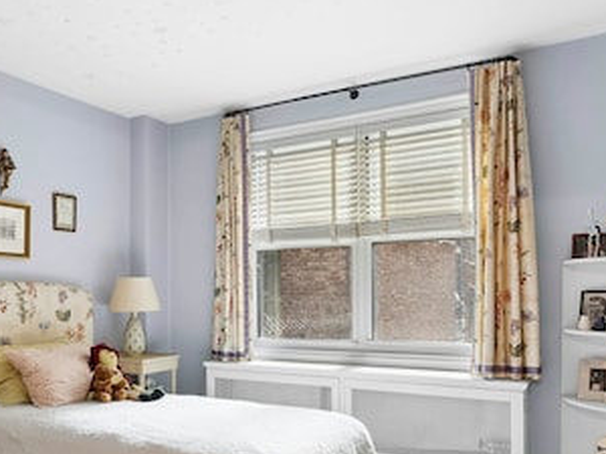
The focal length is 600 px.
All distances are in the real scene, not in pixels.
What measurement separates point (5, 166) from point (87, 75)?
779 mm

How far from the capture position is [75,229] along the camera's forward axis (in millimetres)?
4086

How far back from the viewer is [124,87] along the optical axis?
158 inches

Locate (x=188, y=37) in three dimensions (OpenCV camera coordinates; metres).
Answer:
(-0.64, -1.02, 3.32)

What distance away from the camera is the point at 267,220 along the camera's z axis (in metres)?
4.52

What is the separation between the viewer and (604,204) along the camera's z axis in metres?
3.54

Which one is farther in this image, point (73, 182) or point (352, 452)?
point (73, 182)

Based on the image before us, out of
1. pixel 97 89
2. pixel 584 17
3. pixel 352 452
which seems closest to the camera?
pixel 352 452

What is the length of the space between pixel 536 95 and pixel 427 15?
3.08 ft

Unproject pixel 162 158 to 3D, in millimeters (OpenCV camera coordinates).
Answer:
(-1163, -545, 4832)

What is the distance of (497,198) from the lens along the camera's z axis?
3.66 meters

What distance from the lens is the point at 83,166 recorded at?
421cm

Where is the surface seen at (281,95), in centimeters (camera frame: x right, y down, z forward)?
(-18, -91, 437)

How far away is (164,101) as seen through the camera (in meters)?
4.36

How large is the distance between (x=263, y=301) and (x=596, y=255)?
7.37 ft

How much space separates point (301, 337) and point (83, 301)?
5.23 ft

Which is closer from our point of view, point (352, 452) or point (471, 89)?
point (352, 452)

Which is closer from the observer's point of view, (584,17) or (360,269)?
(584,17)

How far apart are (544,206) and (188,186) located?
255 centimetres

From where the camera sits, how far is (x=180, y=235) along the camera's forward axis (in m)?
4.75

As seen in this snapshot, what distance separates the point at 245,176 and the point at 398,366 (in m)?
1.74

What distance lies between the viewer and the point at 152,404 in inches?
119

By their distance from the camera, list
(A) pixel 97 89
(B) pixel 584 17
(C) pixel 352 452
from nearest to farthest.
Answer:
(C) pixel 352 452, (B) pixel 584 17, (A) pixel 97 89
